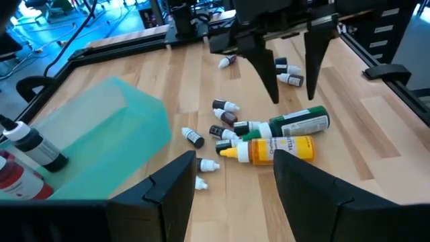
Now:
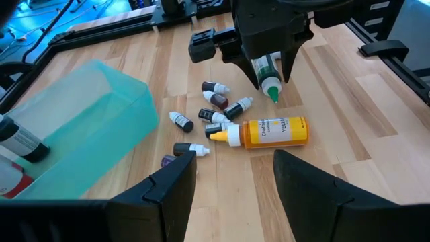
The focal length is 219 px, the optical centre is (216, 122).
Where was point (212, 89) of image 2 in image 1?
[222, 107]
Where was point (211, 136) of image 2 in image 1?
[221, 152]
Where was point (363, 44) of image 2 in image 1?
[367, 67]
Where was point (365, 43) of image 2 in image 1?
[369, 66]
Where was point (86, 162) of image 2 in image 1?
[104, 173]
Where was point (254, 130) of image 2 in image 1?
[262, 147]
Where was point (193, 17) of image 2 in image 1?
[205, 37]
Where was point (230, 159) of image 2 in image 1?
[238, 175]
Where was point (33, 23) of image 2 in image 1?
[50, 36]
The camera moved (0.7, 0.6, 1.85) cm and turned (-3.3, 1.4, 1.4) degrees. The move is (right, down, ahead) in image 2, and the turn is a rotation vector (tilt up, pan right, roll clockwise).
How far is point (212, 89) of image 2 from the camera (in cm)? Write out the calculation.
Same point in image 1: (222, 107)
Lens distortion: small
Corrected for the turn = (222, 107) rotated by (3.3, -1.4, -1.4) degrees = (216, 94)
Shift in y = 94 − 89 = 5 px, too small to triangulate
Depth ≈ 35.4 cm
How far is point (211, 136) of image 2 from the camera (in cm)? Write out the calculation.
Same point in image 1: (221, 152)
Lens distortion: small
Corrected for the turn = (221, 152) rotated by (3.3, -1.4, -1.4) degrees = (216, 139)
Shift in x = 216 − 211 = 5 px, too small to triangulate
Depth ≈ 28.8 cm
